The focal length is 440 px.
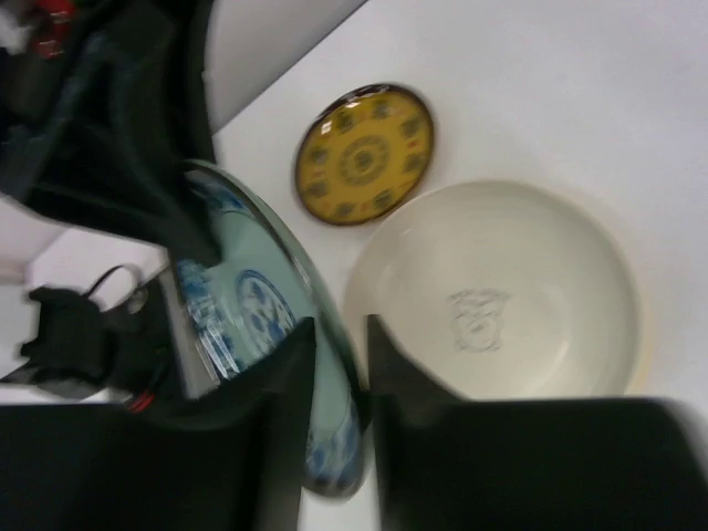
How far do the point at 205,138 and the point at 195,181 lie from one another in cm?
1.8

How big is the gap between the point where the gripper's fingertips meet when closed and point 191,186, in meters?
0.079

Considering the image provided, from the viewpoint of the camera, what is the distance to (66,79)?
0.107 metres

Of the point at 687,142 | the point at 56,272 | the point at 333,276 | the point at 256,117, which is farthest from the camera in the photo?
the point at 56,272

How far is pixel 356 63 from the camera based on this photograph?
46.9cm

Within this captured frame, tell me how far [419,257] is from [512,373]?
0.108 meters

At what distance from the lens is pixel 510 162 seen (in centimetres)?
34.7

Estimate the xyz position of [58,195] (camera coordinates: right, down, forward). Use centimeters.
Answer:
(-11.1, -2.7, 16.1)

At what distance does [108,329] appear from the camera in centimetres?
41.0

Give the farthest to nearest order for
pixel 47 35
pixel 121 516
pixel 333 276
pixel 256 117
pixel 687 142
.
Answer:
pixel 256 117 → pixel 333 276 → pixel 687 142 → pixel 47 35 → pixel 121 516

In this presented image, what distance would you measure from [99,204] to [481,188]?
0.803 feet

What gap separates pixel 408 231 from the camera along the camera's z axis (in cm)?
34.0

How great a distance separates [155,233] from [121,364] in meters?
0.288

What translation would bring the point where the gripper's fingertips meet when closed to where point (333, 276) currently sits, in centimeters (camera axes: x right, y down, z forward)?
(-1.5, -1.3, 24.6)

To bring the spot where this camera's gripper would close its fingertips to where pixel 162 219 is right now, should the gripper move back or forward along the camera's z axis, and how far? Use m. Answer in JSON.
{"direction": "forward", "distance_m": 0.024}

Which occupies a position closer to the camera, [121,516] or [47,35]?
[121,516]

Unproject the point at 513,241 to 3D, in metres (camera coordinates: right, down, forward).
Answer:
(0.112, -0.019, 0.311)

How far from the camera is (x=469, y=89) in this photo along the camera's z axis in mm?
387

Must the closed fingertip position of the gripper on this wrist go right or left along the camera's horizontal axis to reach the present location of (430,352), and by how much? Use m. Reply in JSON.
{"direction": "right", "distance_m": 0.059}

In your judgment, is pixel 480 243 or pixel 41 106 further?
pixel 480 243

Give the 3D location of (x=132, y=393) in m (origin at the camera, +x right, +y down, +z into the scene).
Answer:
(-0.229, 0.128, 0.444)

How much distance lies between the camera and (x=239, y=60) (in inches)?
22.74

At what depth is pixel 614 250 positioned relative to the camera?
0.860 feet

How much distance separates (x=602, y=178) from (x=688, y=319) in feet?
0.358

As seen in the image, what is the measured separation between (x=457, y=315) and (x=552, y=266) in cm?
7.3

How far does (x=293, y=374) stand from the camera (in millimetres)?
112

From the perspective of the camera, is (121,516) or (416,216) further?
(416,216)
